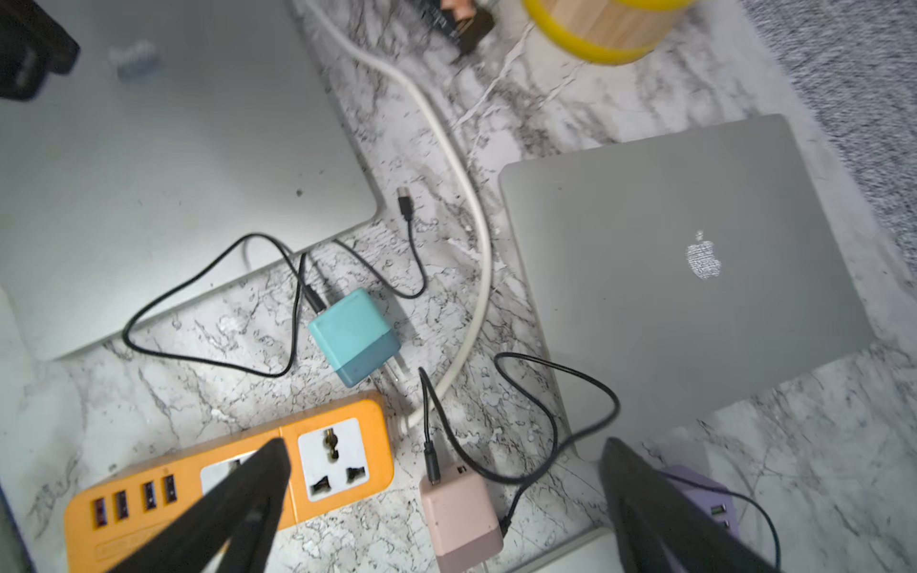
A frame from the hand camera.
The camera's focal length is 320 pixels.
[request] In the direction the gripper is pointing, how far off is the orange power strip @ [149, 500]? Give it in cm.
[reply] 3.5 cm
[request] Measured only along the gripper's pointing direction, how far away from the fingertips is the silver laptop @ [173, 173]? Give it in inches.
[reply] 5.9 in
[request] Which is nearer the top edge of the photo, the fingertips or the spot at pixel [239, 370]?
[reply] The spot at pixel [239, 370]
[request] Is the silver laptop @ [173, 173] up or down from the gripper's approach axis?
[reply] Up
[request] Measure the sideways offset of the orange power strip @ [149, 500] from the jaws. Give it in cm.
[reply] 15.3 cm left
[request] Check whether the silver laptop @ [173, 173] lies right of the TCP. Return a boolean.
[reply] False
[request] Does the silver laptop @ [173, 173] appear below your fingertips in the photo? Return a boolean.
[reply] False
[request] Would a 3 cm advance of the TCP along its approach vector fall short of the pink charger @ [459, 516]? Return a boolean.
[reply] True
